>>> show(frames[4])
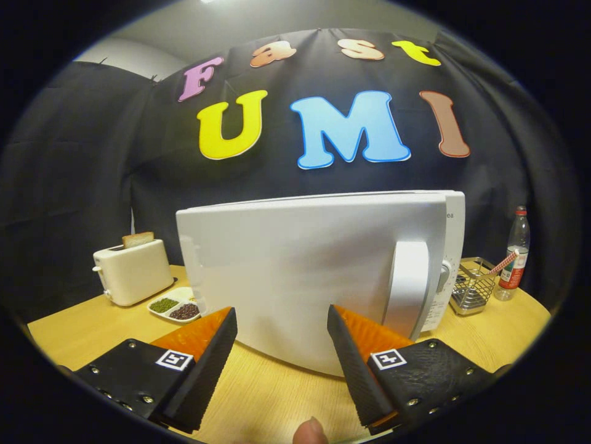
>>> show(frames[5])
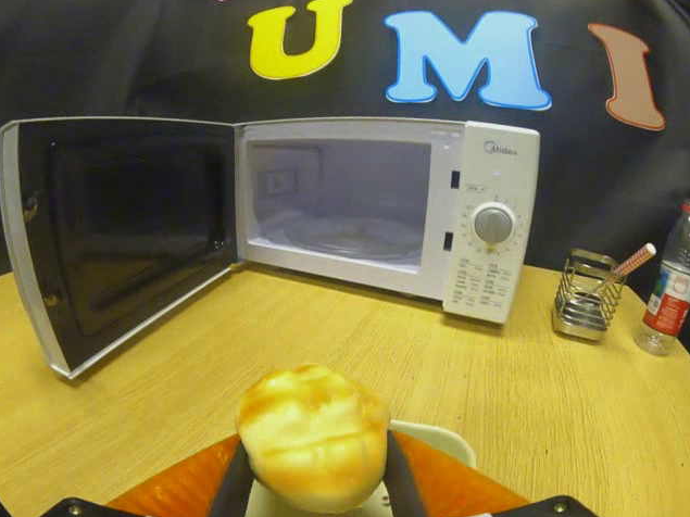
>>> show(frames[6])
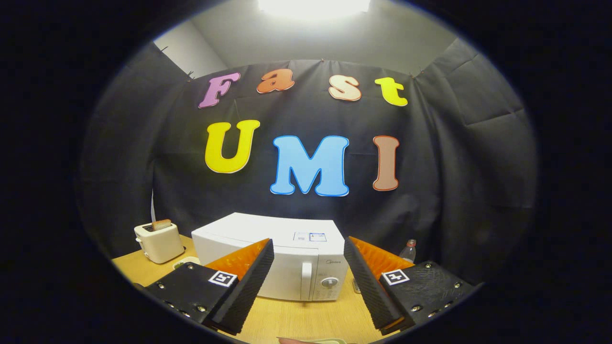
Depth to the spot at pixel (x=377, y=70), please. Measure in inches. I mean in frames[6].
About 29.6 inches.
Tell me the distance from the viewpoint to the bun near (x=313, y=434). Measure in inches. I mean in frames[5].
About 4.3 inches.
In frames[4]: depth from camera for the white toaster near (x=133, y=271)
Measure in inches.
About 14.8 inches.
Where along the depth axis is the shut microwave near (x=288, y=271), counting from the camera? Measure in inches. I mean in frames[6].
About 11.9 inches.
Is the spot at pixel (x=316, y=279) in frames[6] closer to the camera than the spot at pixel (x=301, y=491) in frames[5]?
No.
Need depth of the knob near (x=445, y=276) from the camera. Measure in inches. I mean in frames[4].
About 7.4 inches.
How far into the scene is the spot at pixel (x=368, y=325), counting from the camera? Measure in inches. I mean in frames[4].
About 4.1 inches.
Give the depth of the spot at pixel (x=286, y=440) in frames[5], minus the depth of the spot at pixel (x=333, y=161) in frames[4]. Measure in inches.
-17.8 inches.
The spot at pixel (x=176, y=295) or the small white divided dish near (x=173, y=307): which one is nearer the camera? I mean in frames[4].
The small white divided dish near (x=173, y=307).
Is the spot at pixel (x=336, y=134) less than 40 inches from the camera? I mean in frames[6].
Yes.
